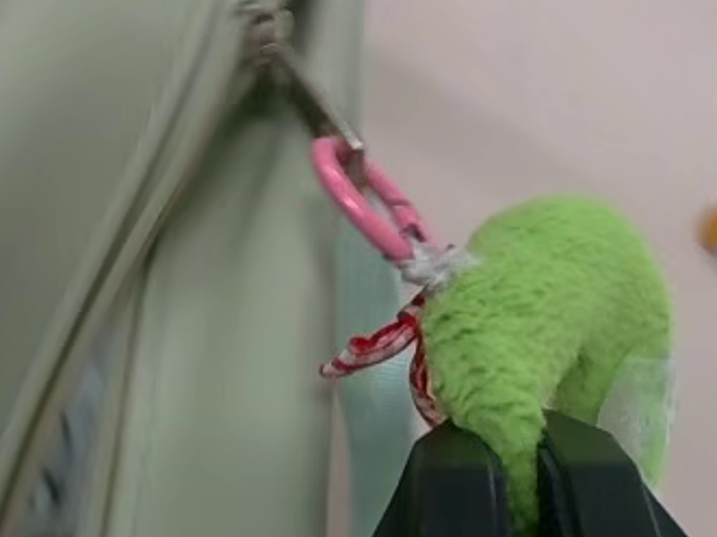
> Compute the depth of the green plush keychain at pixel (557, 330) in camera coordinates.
Around 9.3 centimeters.
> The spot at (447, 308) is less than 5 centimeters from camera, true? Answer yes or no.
No.
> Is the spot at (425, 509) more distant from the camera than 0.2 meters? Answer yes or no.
No.
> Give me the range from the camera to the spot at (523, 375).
Estimated at 8.6 centimeters.
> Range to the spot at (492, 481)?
I'd say 7.4 centimeters.
